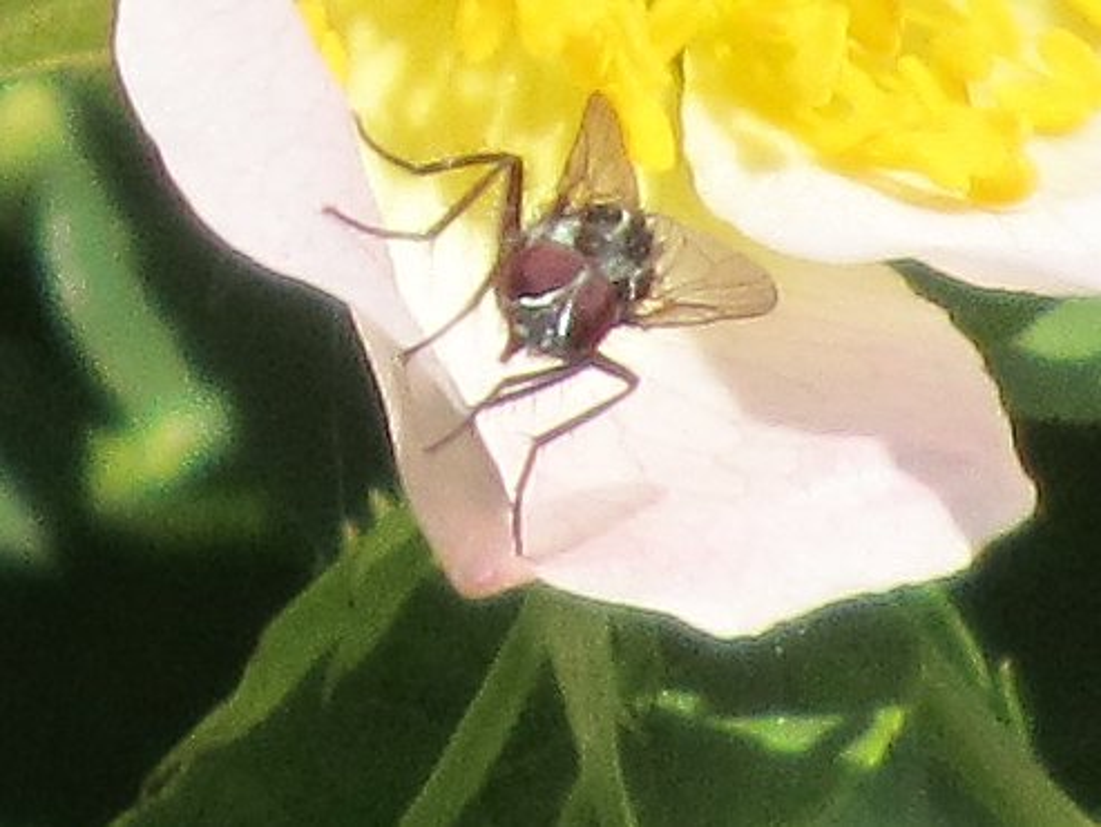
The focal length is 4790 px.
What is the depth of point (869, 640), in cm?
12.4
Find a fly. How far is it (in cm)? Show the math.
Location: (581, 273)
Edge pixels: (327, 211), (773, 296)
Apparent span = sqrt((773 - 327)**2 + (296 - 211)**2) = 454 px
Actual span ~ 1.1 cm
Depth = focal length * actual span / apparent span = 4790 * 1.1 / 454 = 11.6 cm
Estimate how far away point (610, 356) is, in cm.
11.6
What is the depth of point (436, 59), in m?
0.12
